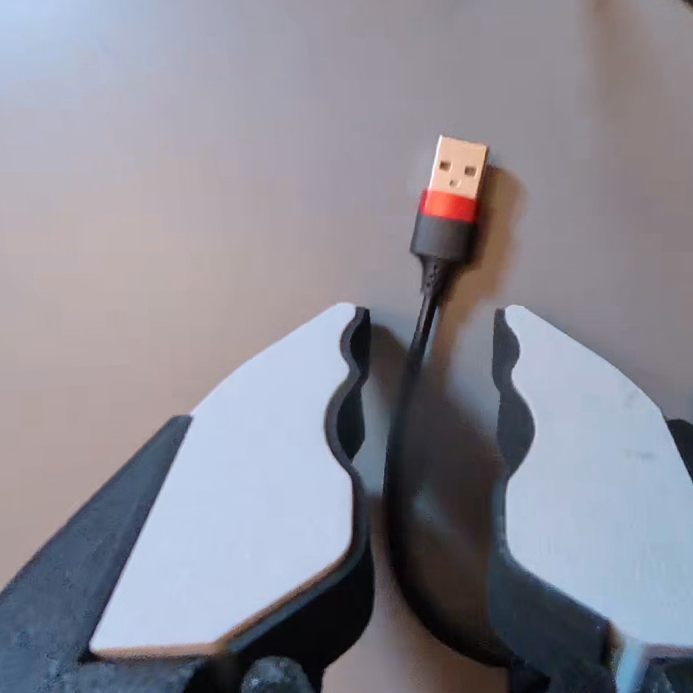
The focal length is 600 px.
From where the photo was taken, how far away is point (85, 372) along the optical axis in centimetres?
16.0

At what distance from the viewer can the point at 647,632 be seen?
0.059 meters

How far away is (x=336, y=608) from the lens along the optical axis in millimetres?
72

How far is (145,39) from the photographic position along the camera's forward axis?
0.153 m

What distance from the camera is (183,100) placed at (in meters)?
0.152

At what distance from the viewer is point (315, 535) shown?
7.6cm

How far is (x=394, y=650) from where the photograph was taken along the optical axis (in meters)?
0.152

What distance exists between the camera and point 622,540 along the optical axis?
69 millimetres

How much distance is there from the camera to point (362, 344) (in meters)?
0.123
